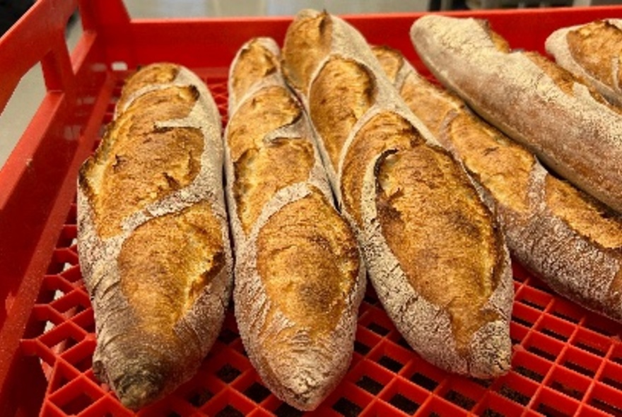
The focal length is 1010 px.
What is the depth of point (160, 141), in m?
0.861
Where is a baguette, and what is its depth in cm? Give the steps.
Pixel: (287, 239)
Edge pixels: (253, 41), (312, 408)
Size in the image = √((312 - 253)² + (408 - 41)²) = 372 px
Real size ≈ 28.2 cm
Distance from the camera = focal length × real size / size in the image = 1010 × 28.2 / 372 = 76.6 cm
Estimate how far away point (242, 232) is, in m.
0.798
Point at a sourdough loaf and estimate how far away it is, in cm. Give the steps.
Pixel: (405, 202)
Edge pixels: (303, 13), (495, 374)
Size in the image = √((495 - 303)² + (374 - 13)²) = 409 px
Real size ≈ 31.9 cm
Distance from the camera = focal length × real size / size in the image = 1010 × 31.9 / 409 = 78.8 cm
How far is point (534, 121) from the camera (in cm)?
90.5
